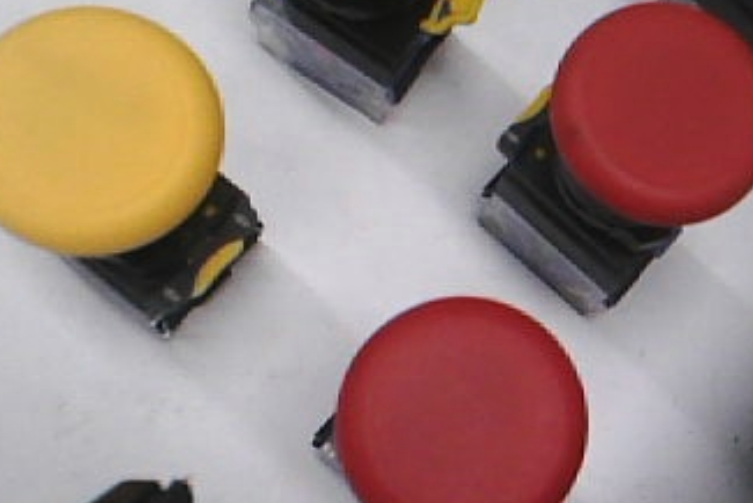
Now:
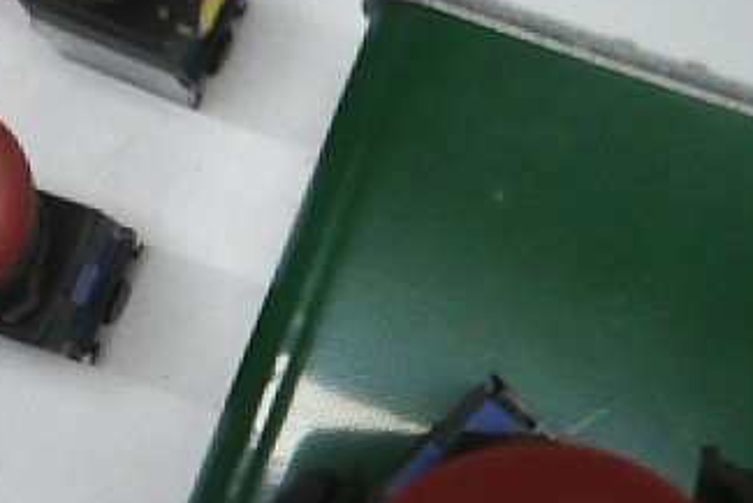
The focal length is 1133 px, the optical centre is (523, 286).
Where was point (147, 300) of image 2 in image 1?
[649, 274]
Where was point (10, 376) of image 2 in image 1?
[512, 293]
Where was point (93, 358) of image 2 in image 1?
[595, 307]
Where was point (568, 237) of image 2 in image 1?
out of view
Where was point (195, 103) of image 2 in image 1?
out of view
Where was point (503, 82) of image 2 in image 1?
out of view
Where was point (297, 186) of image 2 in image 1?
out of view
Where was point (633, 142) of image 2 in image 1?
out of view
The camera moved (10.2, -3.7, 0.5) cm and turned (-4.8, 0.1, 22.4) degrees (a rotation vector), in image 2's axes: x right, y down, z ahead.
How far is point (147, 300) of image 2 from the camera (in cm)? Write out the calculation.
Match in image 1: (649, 274)
Lens distortion: small
With the camera's turn undone = (649, 274) rotated by (4.8, -0.1, -22.4) degrees = (615, 134)
Parallax in x = 615 - 147 = 468 px
Pixels from centre = 615 - 523 = 92 px
Depth = (focal length × move right - pixels from centre × move ahead) / parallax = (1133 × 10.2 - 92 × 0.5) / 468 = (11556.6 - 46) / 468 = 11510.6 / 468 = 24.6 cm
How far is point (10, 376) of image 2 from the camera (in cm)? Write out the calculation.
Match in image 1: (512, 293)
Lens distortion: small
With the camera's turn undone = (512, 293) rotated by (4.8, -0.1, -22.4) degrees = (495, 204)
Parallax in x = 495 - 10 = 485 px
Pixels from centre = 495 - 523 = -28 px
Depth = (focal length × move right - pixels from centre × move ahead) / parallax = (1133 × 10.2 - (-28) × 0.5) / 485 = (11556.6 - (-14)) / 485 = 11570.6 / 485 = 23.9 cm
